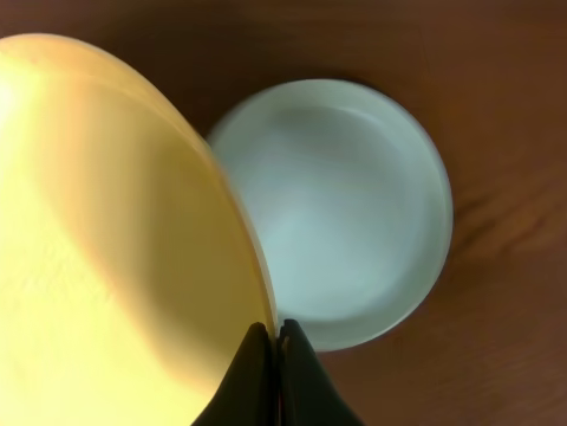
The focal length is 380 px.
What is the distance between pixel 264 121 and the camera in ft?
0.89

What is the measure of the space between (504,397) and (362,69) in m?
0.29

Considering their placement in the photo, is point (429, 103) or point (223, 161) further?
point (429, 103)

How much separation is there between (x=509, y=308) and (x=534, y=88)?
0.20 meters

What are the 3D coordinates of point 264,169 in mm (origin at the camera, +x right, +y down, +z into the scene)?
(-14, -31, 272)

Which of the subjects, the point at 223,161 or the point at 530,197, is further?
the point at 530,197

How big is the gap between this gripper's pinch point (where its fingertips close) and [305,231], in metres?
0.19

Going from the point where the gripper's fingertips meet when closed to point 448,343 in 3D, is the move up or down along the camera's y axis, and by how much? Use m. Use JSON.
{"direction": "down", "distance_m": 0.070}

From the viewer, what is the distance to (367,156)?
0.29m

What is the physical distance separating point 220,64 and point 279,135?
2.72 inches

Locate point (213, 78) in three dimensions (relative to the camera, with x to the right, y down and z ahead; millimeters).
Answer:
(-52, -98, 277)

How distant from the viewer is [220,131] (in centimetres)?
26.7

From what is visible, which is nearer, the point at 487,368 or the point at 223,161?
the point at 223,161

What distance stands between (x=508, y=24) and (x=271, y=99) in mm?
238

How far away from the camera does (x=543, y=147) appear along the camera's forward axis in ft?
1.14

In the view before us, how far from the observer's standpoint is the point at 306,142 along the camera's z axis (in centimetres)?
28.0

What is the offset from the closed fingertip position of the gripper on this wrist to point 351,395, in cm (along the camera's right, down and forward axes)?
(5.6, 10.2, 19.5)

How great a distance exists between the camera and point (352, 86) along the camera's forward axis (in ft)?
0.91

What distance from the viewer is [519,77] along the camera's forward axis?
1.139 ft

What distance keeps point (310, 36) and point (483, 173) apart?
18.4cm

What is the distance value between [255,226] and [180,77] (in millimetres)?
120

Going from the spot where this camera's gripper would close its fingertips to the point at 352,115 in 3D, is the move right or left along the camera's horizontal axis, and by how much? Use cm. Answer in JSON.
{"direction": "right", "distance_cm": 5.6}

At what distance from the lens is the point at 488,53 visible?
13.40 inches

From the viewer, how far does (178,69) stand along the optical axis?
27.1 centimetres

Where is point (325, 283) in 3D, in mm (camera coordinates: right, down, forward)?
(30, 52, 284)
